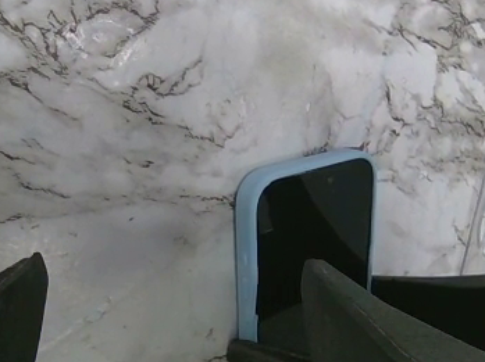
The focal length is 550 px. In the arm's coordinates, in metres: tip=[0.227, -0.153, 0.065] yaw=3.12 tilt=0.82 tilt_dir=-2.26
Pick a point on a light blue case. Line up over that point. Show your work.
Light blue case: at (253, 185)
Going straight down, the gripper lands at: (93, 223)
Gap right in the image ≈ 0.066 m
Gap up in the image ≈ 0.006 m
Image right, in the arm's axes = (cos(yaw), sin(yaw)) = (cos(3.12), sin(3.12)) = (-1.000, 0.022)
Image up, in the arm's axes = (-sin(yaw), cos(yaw)) = (-0.022, -1.000)
Move = gap right × image right + gap up × image up = 0.066 × (-1.000, 0.022) + 0.006 × (-0.022, -1.000) = (-0.066, -0.005) m
Target = tip + move = (0.227, -0.153) + (-0.066, -0.005) = (0.161, -0.158) m
Length of the move = √((-0.066)² + (-0.005)²) = 0.066 m
Already lined up (within 0.02 m)? 0.066 ≥ 0.02, so no
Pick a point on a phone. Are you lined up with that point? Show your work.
Phone: at (306, 208)
Going straight down, the gripper lands at: (93, 223)
Gap right in the image ≈ 0.091 m
Gap up in the image ≈ -0.006 m, ignoring height (the point only appears above the landing spot because of the viewpoint)
Image right, in the arm's axes = (cos(yaw), sin(yaw)) = (cos(3.12), sin(3.12)) = (-1.000, 0.022)
Image up, in the arm's axes = (-sin(yaw), cos(yaw)) = (-0.022, -1.000)
Move = gap right × image right + gap up × image up = 0.091 × (-1.000, 0.022) + (-0.006) × (-0.022, -1.000) = (-0.091, 0.008) m
Target = tip + move = (0.227, -0.153) + (-0.091, 0.008) = (0.136, -0.145) m
Length of the move = √((-0.091)² + 0.008²) = 0.091 m
Lined up (within 0.02 m)? 0.091 ≥ 0.02, so no
